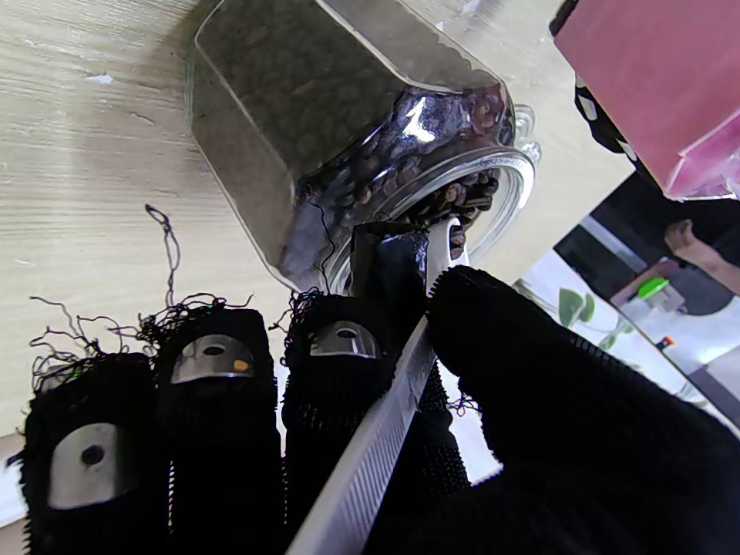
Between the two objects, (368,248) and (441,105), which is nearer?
(368,248)

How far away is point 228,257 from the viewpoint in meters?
0.327

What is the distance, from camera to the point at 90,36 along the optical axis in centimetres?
16.3

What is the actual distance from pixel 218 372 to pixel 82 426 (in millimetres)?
23

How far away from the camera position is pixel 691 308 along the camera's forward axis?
103.66 inches

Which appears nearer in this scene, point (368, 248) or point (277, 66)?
point (368, 248)

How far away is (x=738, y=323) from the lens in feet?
8.264

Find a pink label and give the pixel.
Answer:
(694, 85)

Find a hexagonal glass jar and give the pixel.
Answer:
(324,116)

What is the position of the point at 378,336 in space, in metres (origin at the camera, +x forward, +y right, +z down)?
(0.082, 0.001, 0.011)

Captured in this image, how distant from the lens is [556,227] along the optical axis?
76.0 centimetres

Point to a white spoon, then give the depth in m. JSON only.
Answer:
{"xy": [393, 416], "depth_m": 0.076}

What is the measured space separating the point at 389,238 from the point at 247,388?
5.5 cm

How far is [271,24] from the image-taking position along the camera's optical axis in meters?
0.163

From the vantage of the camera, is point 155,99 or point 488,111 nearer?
point 488,111

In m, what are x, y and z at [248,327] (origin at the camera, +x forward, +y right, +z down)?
(0.080, -0.024, 0.010)

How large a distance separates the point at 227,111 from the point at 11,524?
371mm

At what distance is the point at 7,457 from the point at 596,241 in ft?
9.604

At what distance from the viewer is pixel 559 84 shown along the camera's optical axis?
0.406 m

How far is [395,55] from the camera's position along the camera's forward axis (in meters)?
0.146
